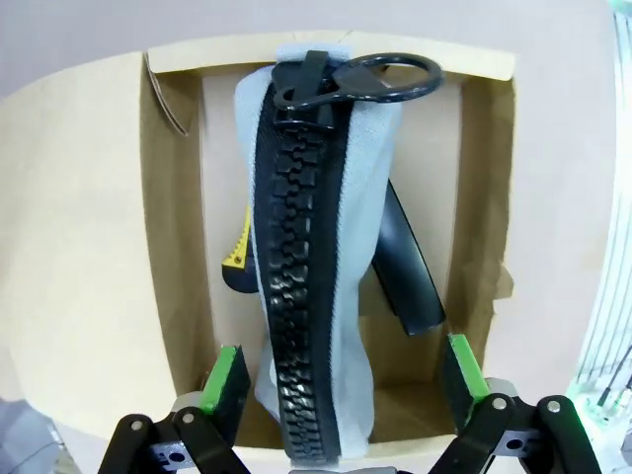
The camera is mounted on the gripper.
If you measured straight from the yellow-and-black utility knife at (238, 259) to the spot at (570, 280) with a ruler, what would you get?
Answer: About 28.4cm.
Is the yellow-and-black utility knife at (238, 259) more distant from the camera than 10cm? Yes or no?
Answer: Yes.
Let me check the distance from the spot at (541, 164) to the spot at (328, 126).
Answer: About 21.5cm.
